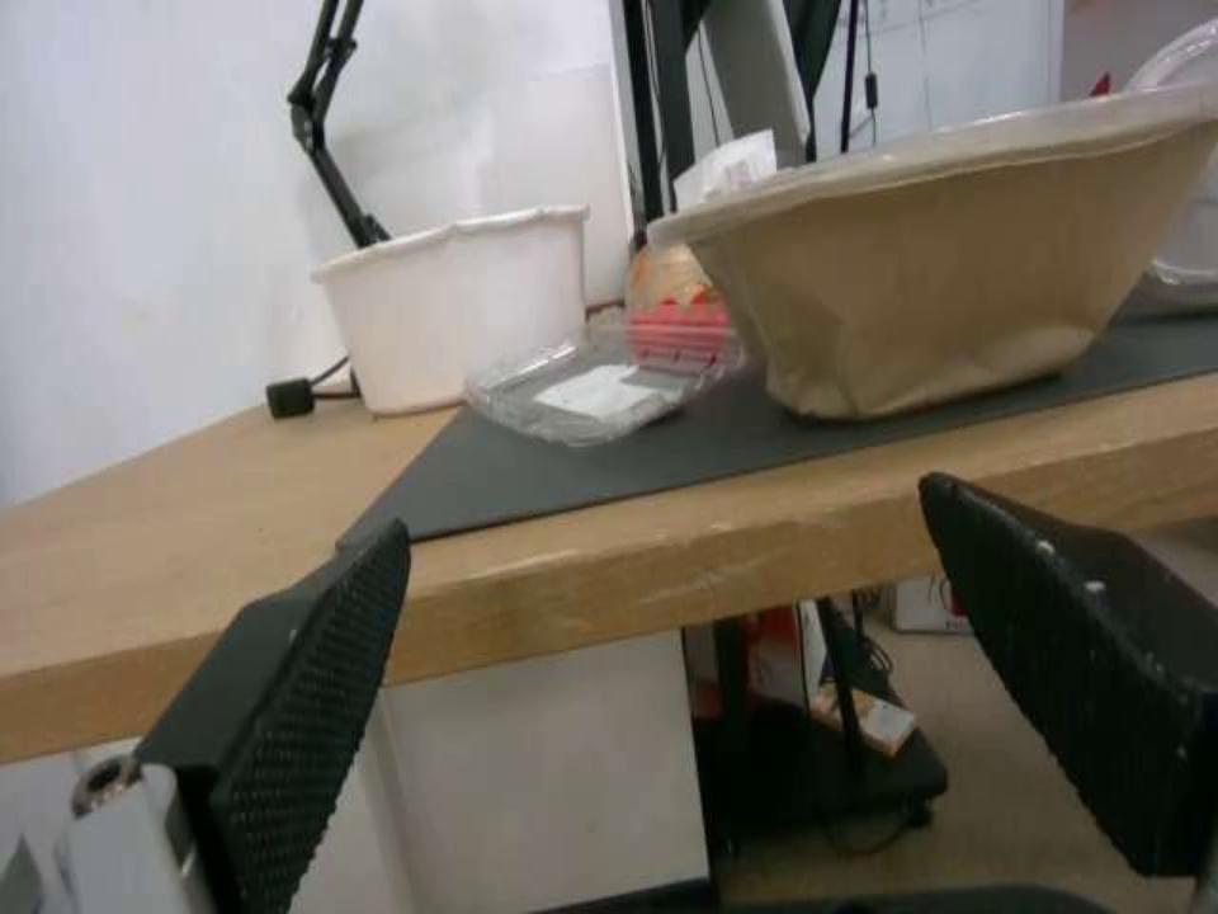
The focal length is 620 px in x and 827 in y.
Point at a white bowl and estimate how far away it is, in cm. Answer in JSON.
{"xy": [457, 311], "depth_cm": 43.8}
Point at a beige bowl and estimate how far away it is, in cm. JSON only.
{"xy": [940, 267], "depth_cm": 19.4}
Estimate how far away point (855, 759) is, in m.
1.120
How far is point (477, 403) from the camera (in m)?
0.394
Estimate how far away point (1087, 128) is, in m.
0.165
